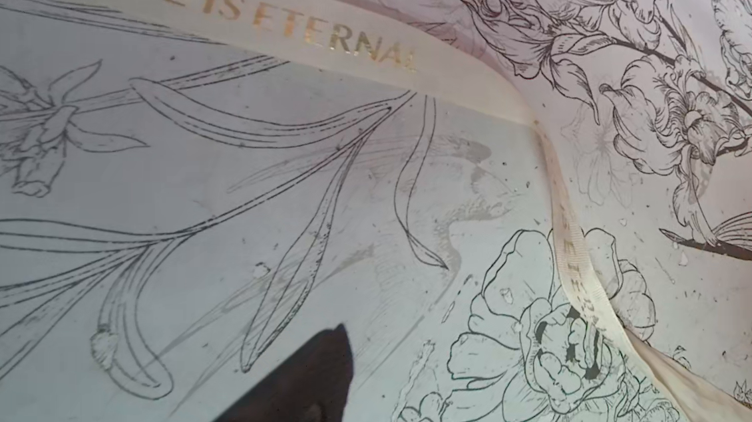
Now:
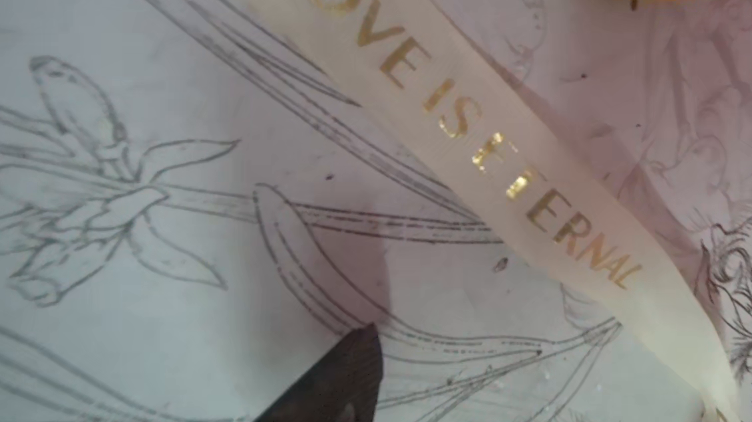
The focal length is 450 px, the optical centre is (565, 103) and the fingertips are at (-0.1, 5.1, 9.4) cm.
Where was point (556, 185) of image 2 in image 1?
[312, 14]
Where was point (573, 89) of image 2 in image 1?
out of view
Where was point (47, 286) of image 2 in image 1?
[37, 185]
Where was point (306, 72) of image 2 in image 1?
[119, 13]
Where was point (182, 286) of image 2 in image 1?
[120, 154]
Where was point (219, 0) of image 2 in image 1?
out of view
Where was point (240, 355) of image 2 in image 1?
[183, 180]
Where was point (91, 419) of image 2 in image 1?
[113, 251]
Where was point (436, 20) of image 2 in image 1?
out of view
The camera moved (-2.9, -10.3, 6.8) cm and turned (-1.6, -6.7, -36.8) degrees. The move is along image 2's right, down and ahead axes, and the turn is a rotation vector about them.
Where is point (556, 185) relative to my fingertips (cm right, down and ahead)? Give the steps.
Match in image 1: (312, 14)
Lens distortion: small
Without the rotation = (312, 14) rotated by (1.6, 6.7, 36.8) degrees = (473, -107)
Shift in y = -107 - 185 = -292 px
Pixels from centre = -107 - 103 = -210 px
Depth = (focal length * move down - pixels from centre * move ahead) / shift = (450 * (-10.3) - (-210) * 6.8) / (-292) = (-4635 - (-1428)) / (-292) = -3207 / (-292) = 11.0 cm
Right of the camera = (x - centre x) * depth / focal length = (556 - 565) * 11.0 / 450 = -0.2 cm
Down from the camera = (y - centre y) * depth / focal length = (185 - 103) * 11.0 / 450 = 2.0 cm
Offset = (right, down, depth) - fingertips = (-0.2, 2.0, 11.0) - (-0.1, 5.1, 9.4) = (-0.1, -3.1, 1.6) cm
Would closing now pinch that exact spot? no
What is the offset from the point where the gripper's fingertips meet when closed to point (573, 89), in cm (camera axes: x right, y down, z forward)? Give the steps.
Match in image 1: out of view, so can't triangulate
Depth: about 11.2 cm
Right of the camera = (x - centre x) * depth / focal length = (573 - 565) * 11.2 / 450 = 0.2 cm
Down from the camera = (y - centre y) * depth / focal length = (89 - 103) * 11.2 / 450 = -0.3 cm
Offset = (right, down, depth) - fingertips = (0.2, -0.3, 11.2) - (-0.1, 5.1, 9.4) = (0.3, -5.4, 1.8) cm
Would closing now pinch that exact spot? no
